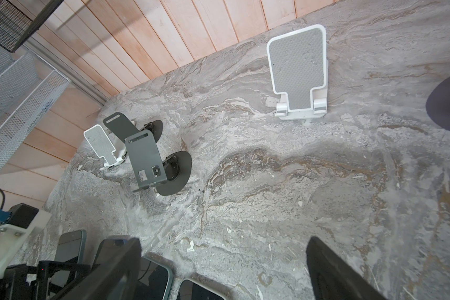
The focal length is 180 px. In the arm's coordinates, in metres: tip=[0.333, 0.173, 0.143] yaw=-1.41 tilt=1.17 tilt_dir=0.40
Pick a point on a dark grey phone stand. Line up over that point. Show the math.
Dark grey phone stand: at (143, 139)
Spot straight below the gripper: (279, 265)
Offset right in the picture ≈ -0.154 m
Offset up in the picture ≈ 0.155 m
Picture right, in the arm's axes = (cos(yaw), sin(yaw)) = (cos(-1.41), sin(-1.41)) = (0.160, -0.987)
Picture up, in the arm's axes = (-sin(yaw), cos(yaw)) = (0.987, 0.160)
Move = offset right · picture right + offset up · picture up = -0.154 · (0.160, -0.987) + 0.155 · (0.987, 0.160) = (0.128, 0.177) m
Target = tip + move = (0.333, 0.173) + (0.128, 0.177) = (0.461, 0.350) m
Distance to move = √(0.128² + 0.177²) = 0.218 m
Lined up to begin with (within 0.02 m)? 0.218 ≥ 0.02, so no
